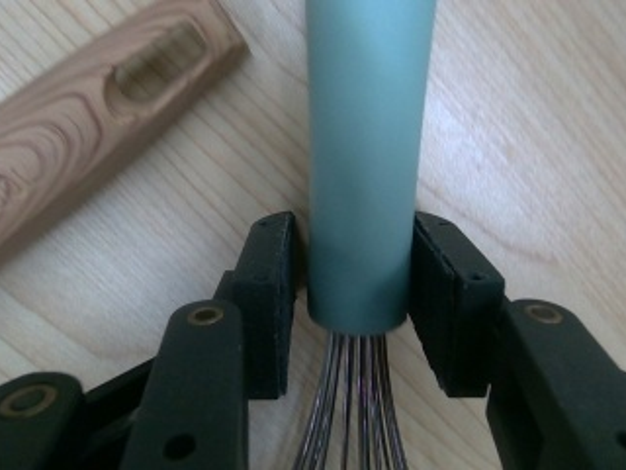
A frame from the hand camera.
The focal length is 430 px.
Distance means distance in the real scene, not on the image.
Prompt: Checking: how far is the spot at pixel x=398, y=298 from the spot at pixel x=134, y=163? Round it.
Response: ~7 cm

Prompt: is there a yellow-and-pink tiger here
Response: No

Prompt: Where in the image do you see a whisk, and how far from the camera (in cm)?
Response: x=366, y=147, 7 cm

